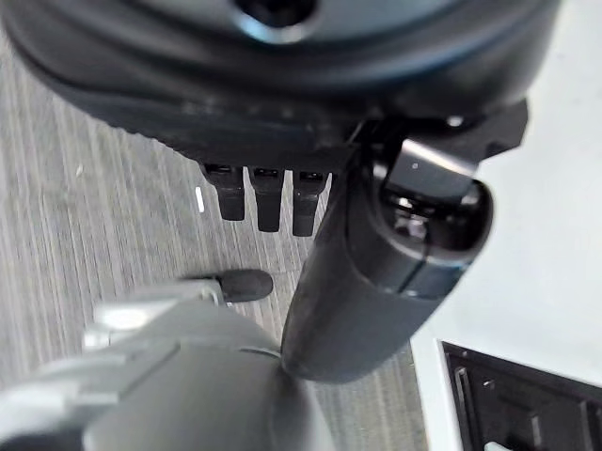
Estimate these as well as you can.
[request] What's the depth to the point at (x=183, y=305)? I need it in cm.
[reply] Roughly 23.6 centimetres.
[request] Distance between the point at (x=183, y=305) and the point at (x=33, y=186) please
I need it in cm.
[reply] Somewhere around 56.7 centimetres.
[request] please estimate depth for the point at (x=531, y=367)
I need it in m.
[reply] Around 0.407 metres.
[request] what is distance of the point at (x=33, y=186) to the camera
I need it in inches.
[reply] Roughly 21.8 inches from the viewpoint.
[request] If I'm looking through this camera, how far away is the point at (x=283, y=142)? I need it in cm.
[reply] It's roughly 6.2 centimetres from the lens.
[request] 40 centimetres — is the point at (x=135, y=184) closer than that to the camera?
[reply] No.
